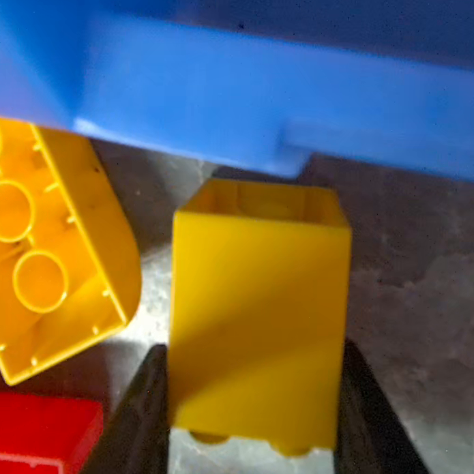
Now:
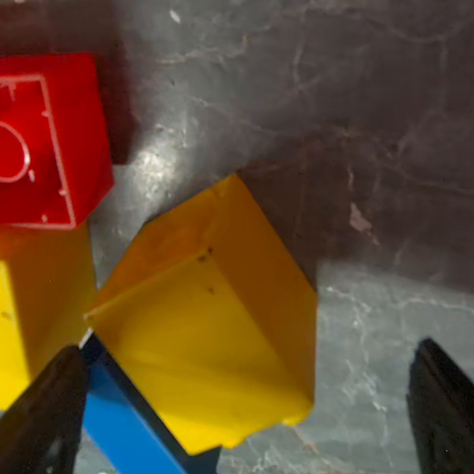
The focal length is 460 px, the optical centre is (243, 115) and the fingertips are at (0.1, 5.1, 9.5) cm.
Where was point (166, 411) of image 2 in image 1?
out of view
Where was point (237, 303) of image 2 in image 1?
out of view
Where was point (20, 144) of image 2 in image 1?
out of view
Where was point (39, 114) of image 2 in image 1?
out of view
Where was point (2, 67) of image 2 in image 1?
[27, 447]
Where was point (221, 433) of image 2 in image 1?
out of view
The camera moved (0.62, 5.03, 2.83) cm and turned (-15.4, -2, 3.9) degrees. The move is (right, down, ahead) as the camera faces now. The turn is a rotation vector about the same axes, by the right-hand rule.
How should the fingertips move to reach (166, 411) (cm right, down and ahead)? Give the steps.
In image 1: out of view, so can't triangulate
Depth ≈ 9.8 cm
Right of the camera ≈ -1.7 cm
Down from the camera ≈ 5.9 cm
From the fingertips = (right, down, depth) - fingertips = (-1.7, 5.9, 9.8) - (0.1, 5.1, 9.5) = (-1.8, 0.8, 0.3) cm
Between the fingers? yes
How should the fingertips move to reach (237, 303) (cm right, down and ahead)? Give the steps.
In image 1: out of view, so can't triangulate
Depth ≈ 8.8 cm
Right of the camera ≈ -0.1 cm
Down from the camera ≈ 3.4 cm
From the fingertips = (right, down, depth) - fingertips = (-0.1, 3.4, 8.8) - (0.1, 5.1, 9.5) = (-0.2, -1.7, -0.7) cm
Between the fingers? no
